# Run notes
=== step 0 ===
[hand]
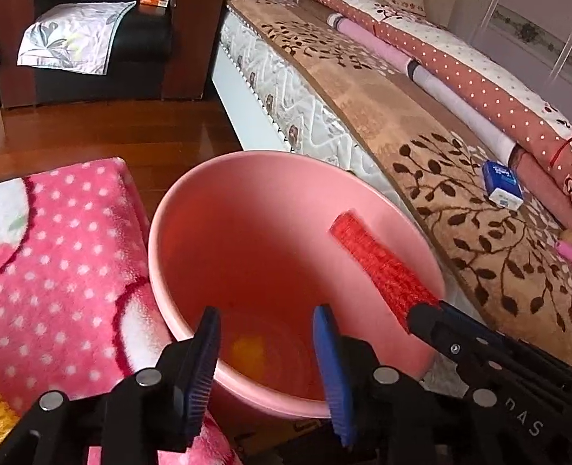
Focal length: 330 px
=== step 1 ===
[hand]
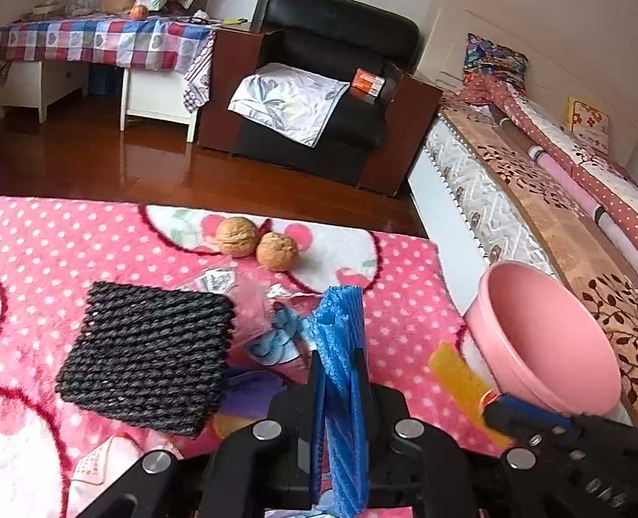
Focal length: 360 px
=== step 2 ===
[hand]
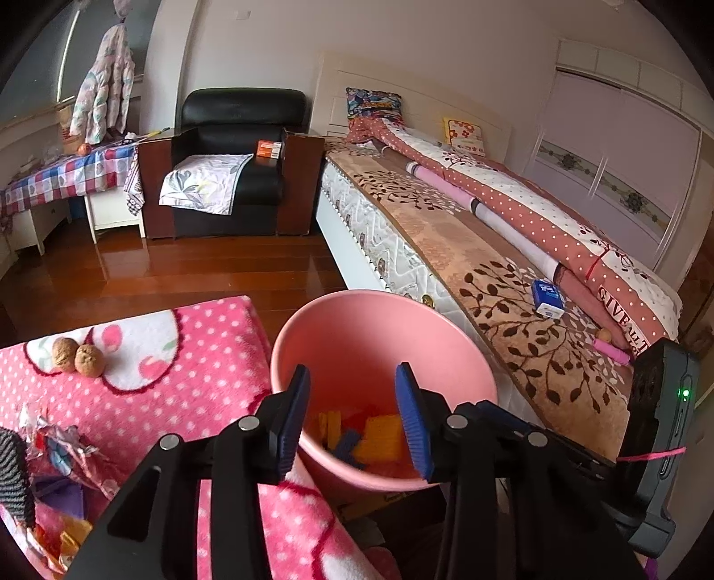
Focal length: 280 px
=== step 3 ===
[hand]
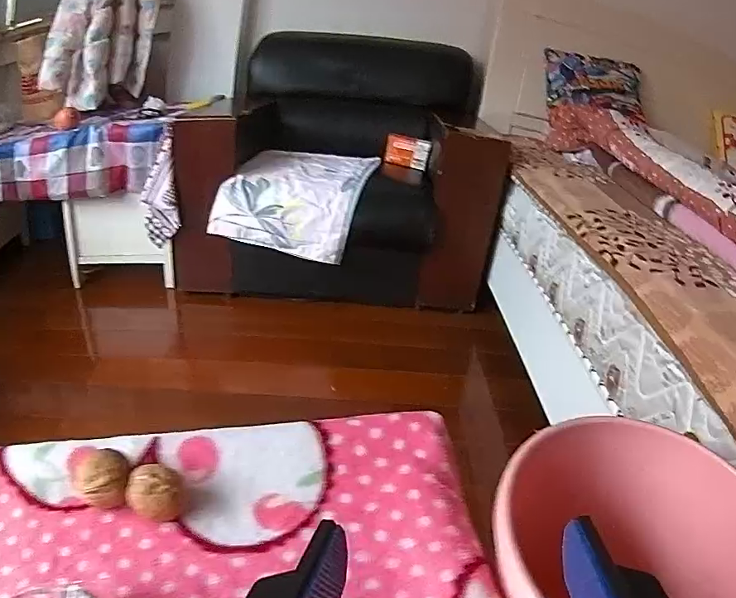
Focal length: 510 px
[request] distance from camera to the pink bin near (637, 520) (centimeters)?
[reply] approx. 35.1 cm
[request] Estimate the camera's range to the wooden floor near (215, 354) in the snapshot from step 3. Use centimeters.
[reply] approx. 130.7 cm
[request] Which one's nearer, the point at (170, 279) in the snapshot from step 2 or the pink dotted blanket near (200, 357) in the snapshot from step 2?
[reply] the pink dotted blanket near (200, 357) in the snapshot from step 2
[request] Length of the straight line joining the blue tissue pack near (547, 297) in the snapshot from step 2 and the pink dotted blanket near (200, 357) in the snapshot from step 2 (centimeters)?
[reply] approx. 52.9 cm
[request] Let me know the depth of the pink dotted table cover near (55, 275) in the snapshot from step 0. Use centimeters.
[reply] approx. 18.8 cm
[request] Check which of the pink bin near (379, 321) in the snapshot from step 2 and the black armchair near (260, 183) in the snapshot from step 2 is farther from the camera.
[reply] the black armchair
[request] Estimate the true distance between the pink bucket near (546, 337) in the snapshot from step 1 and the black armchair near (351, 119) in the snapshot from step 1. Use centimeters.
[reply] approx. 115.5 cm
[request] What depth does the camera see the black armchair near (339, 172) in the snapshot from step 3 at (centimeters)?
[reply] approx. 144.3 cm
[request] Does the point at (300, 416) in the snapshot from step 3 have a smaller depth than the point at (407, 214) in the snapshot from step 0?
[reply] no
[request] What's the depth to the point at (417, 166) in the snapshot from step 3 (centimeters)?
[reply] approx. 163.7 cm
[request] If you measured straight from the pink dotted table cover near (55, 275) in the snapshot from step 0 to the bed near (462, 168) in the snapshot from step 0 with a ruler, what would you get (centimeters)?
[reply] approx. 53.0 cm
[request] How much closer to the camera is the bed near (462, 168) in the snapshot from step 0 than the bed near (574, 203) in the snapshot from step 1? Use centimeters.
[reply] 37.5 cm
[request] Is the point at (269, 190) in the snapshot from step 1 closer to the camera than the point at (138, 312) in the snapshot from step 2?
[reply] no
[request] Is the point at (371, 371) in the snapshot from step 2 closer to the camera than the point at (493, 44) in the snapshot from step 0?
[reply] yes
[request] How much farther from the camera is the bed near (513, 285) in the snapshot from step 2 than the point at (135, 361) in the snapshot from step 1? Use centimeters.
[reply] 30.2 cm
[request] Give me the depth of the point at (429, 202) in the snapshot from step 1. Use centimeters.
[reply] approx. 129.5 cm
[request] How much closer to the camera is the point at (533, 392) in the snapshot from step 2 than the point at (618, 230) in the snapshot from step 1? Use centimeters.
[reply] 35.5 cm
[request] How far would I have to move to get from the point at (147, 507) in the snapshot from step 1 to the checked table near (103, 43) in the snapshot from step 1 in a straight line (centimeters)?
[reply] approx. 170.4 cm
